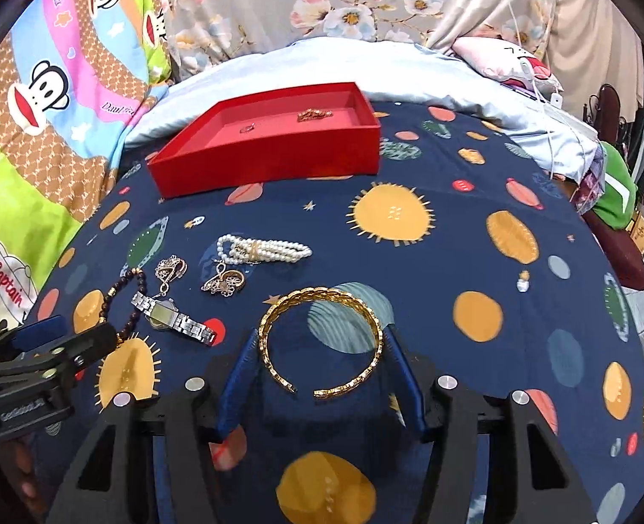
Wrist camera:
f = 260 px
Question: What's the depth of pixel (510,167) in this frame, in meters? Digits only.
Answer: 0.254

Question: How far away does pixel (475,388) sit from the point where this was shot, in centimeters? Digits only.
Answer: 11.3

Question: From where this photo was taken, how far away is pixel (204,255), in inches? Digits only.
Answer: 7.7

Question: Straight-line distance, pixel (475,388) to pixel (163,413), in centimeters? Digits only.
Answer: 14.3

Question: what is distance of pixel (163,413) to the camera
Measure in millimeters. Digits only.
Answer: 61

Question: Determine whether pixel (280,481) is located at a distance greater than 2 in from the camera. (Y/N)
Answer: Y

